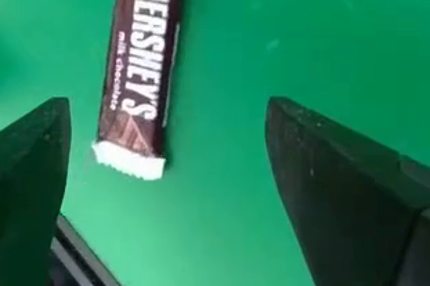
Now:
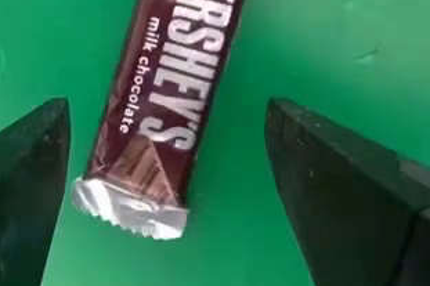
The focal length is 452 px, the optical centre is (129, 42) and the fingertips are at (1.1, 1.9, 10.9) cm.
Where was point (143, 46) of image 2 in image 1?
[117, 51]
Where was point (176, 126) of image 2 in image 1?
[143, 103]
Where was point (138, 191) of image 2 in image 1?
[128, 148]
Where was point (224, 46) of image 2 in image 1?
[166, 46]
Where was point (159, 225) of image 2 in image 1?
[146, 170]
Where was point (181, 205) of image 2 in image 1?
[158, 155]
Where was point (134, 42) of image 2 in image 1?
[112, 49]
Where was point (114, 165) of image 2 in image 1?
[110, 131]
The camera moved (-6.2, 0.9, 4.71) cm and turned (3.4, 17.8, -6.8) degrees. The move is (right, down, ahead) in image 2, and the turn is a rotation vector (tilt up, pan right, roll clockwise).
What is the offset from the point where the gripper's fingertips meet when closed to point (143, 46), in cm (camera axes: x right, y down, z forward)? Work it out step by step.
In image 1: (117, 51)
Lens distortion: small
Corrected for the turn = (117, 51) rotated by (-3.4, -17.8, 6.8) degrees = (-32, 69)
Shift in x = -32 − 143 = -175 px
Pixels from centre = -32 − 129 = -161 px
Depth = (focal length × move right − pixels from centre × move ahead) ÷ shift = (452 × (-6.2) − (-161) × 4.71) ÷ (-175) = (-2802.4 − (-758.31)) ÷ (-175) = -2044.09 ÷ (-175) = 11.7 cm
Right of the camera = (x − centre x) × depth ÷ focal length = (143 − 129) × 11.7 ÷ 452 = 0.4 cm
Down from the camera = (y − centre y) × depth ÷ focal length = (46 − 42) × 11.7 ÷ 452 = 0.1 cm
Offset = (right, down, depth) − fingertips = (0.4, 0.1, 11.7) − (1.1, 1.9, 10.9) = (-0.7, -1.8, 0.8) cm
Between the fingers? maybe
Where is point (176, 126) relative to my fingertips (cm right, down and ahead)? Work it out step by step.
In image 1: (143, 103)
Lens distortion: small
Corrected for the turn = (143, 103) rotated by (-3.4, -17.8, 6.8) degrees = (-11, 127)
Shift in x = -11 − 176 = -187 px
Pixels from centre = -11 − 129 = -140 px
Depth = (focal length × move right − pixels from centre × move ahead) ÷ shift = (452 × (-6.2) − (-140) × 4.71) ÷ (-187) = (-2802.4 − (-659.4)) ÷ (-187) = -2143 ÷ (-187) = 11.5 cm
Right of the camera = (x − centre x) × depth ÷ focal length = (176 − 129) × 11.5 ÷ 452 = 1.2 cm
Down from the camera = (y − centre y) × depth ÷ focal length = (126 − 42) × 11.5 ÷ 452 = 2.1 cm
Offset = (right, down, depth) − fingertips = (1.2, 2.1, 11.5) − (1.1, 1.9, 10.9) = (0.1, 0.2, 0.6) cm
Between the fingers? yes
